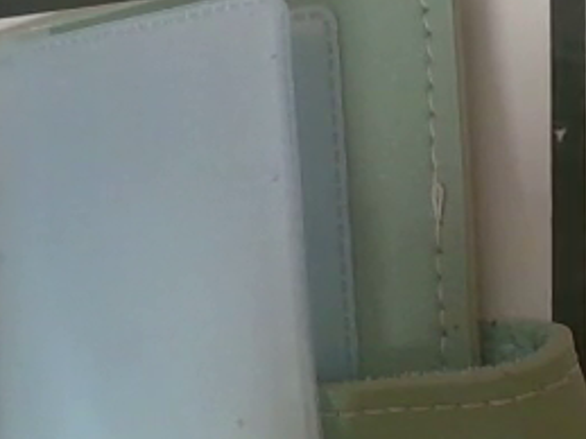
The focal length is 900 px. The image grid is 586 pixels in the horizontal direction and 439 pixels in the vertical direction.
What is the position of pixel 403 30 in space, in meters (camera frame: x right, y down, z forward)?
(0.012, -0.021, 0.096)

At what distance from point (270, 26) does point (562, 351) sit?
4.6 cm

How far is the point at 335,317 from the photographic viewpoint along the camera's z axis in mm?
100

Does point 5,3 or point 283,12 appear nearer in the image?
point 283,12

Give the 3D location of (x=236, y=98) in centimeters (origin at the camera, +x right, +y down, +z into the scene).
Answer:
(-0.6, -1.3, 9.8)

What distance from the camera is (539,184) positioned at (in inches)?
3.74

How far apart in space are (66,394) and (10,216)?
0.95 inches

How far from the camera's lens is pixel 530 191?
96 mm

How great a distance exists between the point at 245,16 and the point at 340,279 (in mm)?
30

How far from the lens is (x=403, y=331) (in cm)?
9.7

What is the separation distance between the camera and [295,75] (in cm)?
10.0

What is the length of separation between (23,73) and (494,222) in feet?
0.20

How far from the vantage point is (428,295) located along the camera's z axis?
0.315ft

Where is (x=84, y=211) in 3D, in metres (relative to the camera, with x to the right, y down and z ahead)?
(-0.025, -0.001, 0.112)

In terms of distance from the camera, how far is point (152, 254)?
10.7cm

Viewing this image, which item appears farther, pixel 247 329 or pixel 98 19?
pixel 98 19

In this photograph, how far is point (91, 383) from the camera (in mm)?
114

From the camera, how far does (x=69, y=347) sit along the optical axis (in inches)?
4.56

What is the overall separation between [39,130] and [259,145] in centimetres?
3.4

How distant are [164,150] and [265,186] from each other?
0.01 m

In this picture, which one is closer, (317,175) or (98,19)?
(317,175)
